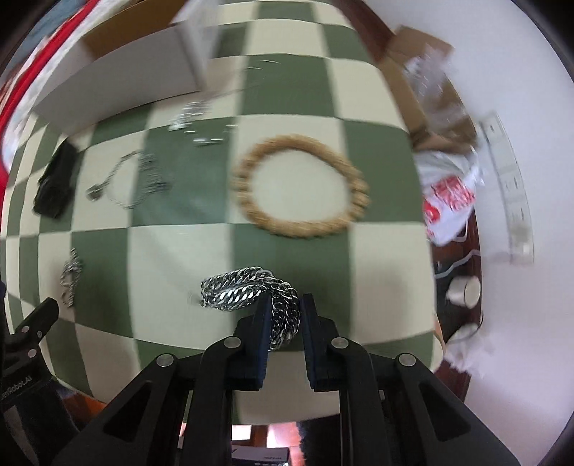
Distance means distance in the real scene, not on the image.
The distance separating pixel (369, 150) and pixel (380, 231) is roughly 6 centimeters.
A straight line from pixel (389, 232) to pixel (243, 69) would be 17 centimeters long.
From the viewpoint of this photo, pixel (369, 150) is 14 centimeters away.
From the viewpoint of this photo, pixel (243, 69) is 14 centimeters away.
